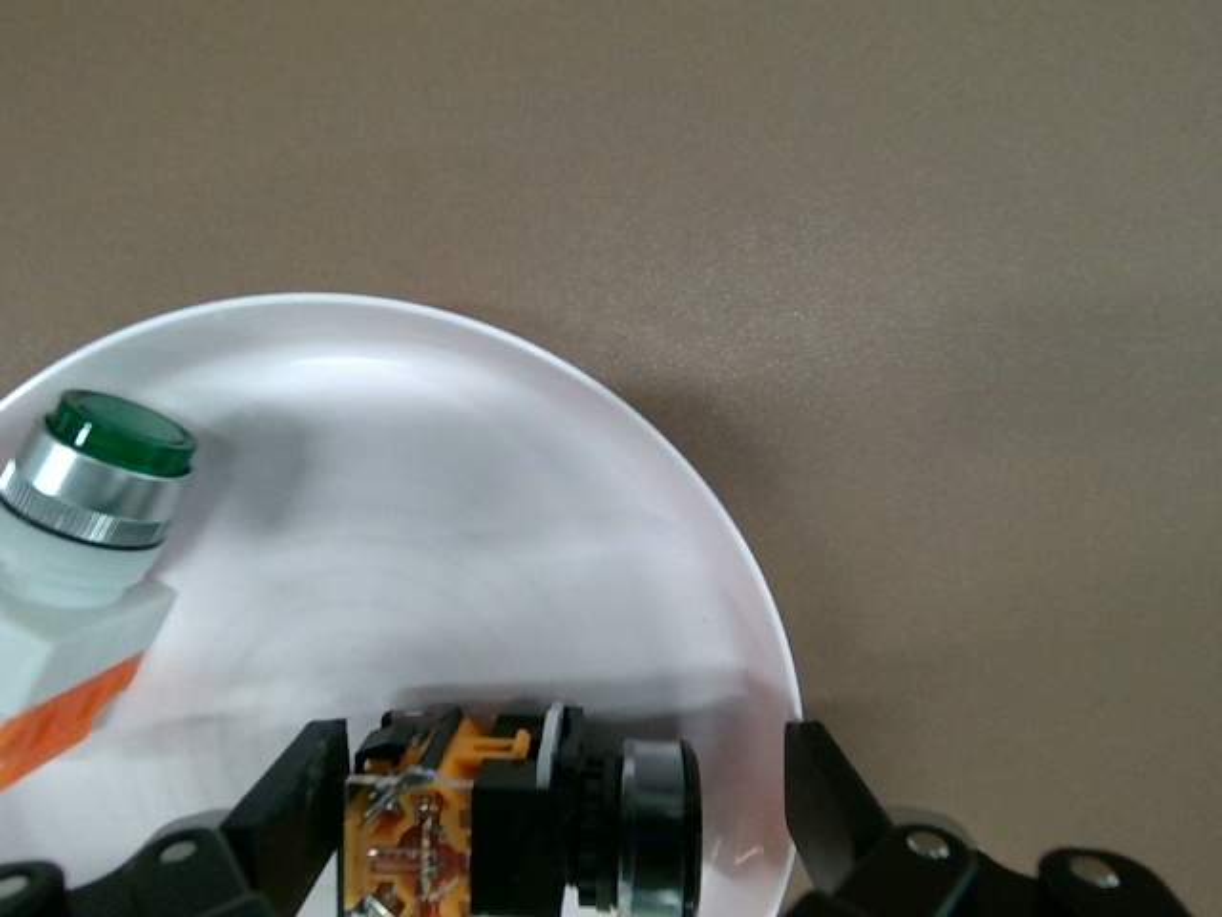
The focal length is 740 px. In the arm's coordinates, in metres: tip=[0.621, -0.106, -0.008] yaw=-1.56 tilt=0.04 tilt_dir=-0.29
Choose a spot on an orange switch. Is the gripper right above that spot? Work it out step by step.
Orange switch: at (514, 831)
Spot straight below the gripper: (566, 730)
Gap right in the image ≈ -0.008 m
Gap up in the image ≈ -0.005 m
Image right, in the arm's axes = (cos(yaw), sin(yaw)) = (cos(-1.56), sin(-1.56)) = (0.011, -1.000)
Image up, in the arm's axes = (-sin(yaw), cos(yaw)) = (1.000, 0.011)
Move = gap right × image right + gap up × image up = -0.008 × (0.011, -1.000) + (-0.005) × (1.000, 0.011) = (-0.005, 0.008) m
Target = tip + move = (0.621, -0.106) + (-0.005, 0.008) = (0.616, -0.098) m
Distance to move = √((-0.005)² + 0.008²) = 0.009 m
Lined up (within 0.02 m)? 0.009 < 0.02, so yes
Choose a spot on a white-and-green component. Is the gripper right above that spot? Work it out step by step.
White-and-green component: at (84, 516)
Spot straight below the gripper: (566, 730)
Gap right in the image ≈ -0.080 m
Gap up in the image ≈ 0.054 m
Image right, in the arm's axes = (cos(yaw), sin(yaw)) = (cos(-1.56), sin(-1.56)) = (0.011, -1.000)
Image up, in the arm's axes = (-sin(yaw), cos(yaw)) = (1.000, 0.011)
Move = gap right × image right + gap up × image up = -0.080 × (0.011, -1.000) + 0.054 × (1.000, 0.011) = (0.053, 0.081) m
Target = tip + move = (0.621, -0.106) + (0.053, 0.081) = (0.674, -0.025) m
Distance to move = √(0.053² + 0.081²) = 0.097 m
Lined up (within 0.02 m)? 0.097 ≥ 0.02, so no
